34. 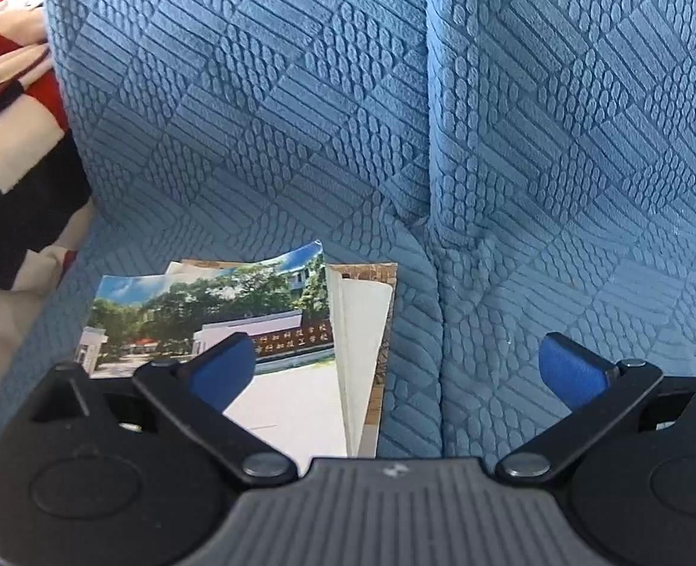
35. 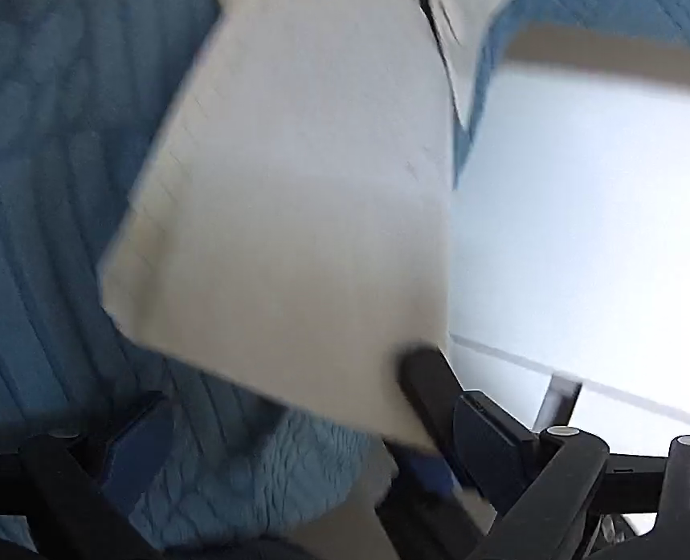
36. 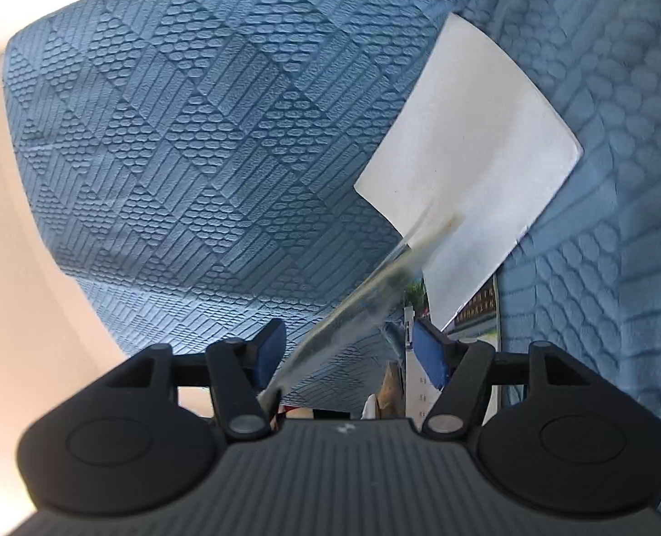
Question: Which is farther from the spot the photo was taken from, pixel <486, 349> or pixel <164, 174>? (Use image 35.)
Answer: Pixel <486, 349>

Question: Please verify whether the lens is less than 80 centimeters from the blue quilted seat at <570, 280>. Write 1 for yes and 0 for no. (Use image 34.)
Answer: 1

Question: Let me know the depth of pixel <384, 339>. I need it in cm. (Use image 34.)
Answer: 26.6 centimeters

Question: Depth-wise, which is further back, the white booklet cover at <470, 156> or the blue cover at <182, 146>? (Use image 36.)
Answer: The blue cover

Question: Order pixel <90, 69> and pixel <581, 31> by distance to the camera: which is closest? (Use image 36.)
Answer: Pixel <581, 31>

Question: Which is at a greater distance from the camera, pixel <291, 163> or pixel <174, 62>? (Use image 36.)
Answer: Pixel <291, 163>

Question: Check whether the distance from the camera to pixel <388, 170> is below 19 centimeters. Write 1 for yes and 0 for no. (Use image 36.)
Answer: 0

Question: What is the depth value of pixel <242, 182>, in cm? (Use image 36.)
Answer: 29.3 centimeters

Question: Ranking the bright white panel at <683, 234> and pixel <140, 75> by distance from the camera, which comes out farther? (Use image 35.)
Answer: The bright white panel at <683, 234>

